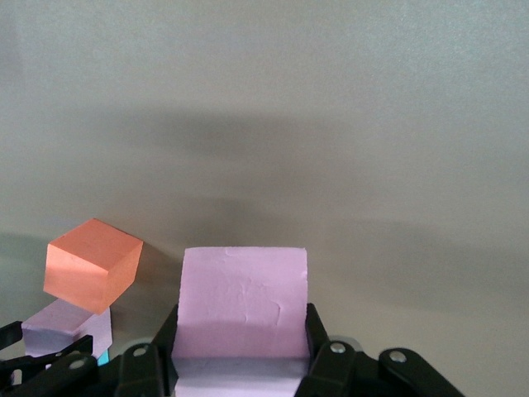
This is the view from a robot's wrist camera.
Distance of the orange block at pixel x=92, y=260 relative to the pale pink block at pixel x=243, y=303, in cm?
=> 20.9 centimetres
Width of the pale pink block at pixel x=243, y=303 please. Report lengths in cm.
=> 5.5 centimetres
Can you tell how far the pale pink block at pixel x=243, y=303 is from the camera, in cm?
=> 13.7 centimetres
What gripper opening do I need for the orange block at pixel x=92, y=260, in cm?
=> 9.2 centimetres
